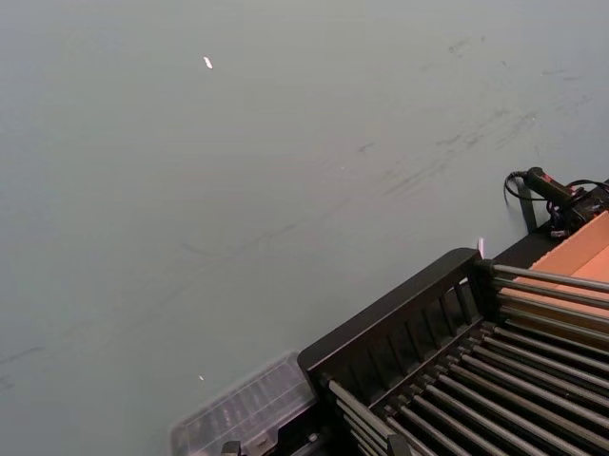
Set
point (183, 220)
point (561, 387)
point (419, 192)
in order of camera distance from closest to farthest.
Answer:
point (561, 387)
point (183, 220)
point (419, 192)

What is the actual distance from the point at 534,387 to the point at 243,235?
300 millimetres

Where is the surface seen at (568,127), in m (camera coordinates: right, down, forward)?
(0.398, -0.154, 0.571)

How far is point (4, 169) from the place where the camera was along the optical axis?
0.32 m

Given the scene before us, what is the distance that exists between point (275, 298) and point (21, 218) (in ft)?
0.83

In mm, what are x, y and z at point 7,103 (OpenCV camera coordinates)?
(-253, -106, 315)

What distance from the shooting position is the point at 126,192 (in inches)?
14.03

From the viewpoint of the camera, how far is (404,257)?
485 mm

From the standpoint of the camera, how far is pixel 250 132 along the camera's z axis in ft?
1.27

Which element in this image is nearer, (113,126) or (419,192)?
(113,126)

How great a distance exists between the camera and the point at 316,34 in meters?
0.39

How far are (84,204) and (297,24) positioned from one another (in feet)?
0.89

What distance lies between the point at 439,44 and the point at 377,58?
92 millimetres

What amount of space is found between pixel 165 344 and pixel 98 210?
151 millimetres

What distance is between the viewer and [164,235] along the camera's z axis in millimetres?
374

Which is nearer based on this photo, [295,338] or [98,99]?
[98,99]

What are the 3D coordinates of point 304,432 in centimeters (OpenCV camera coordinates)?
(-0.3, 20.8, 38.1)

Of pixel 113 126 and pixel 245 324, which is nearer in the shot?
pixel 113 126

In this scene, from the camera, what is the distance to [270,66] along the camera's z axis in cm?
38.1

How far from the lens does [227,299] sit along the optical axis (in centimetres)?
40.6

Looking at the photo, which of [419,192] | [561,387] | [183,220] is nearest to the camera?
[561,387]

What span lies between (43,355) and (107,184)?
175 millimetres

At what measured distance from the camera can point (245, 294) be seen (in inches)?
16.21
